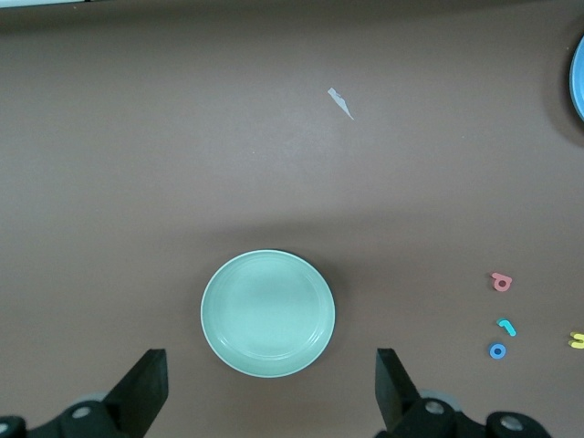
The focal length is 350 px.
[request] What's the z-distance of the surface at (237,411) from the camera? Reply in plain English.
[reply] Somewhere near 571 mm.
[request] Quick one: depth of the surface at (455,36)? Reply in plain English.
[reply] Its depth is about 492 mm.
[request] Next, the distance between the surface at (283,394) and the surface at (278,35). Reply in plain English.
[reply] It comes to 545 mm.
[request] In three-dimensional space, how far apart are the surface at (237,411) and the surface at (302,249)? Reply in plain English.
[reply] Best guess: 289 mm.
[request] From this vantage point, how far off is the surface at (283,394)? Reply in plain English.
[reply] Depth: 566 mm.
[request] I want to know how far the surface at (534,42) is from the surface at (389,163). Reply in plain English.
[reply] roughly 260 mm
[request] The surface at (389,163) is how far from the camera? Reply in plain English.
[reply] Its depth is about 517 mm.
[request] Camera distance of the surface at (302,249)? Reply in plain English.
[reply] Approximately 535 mm.
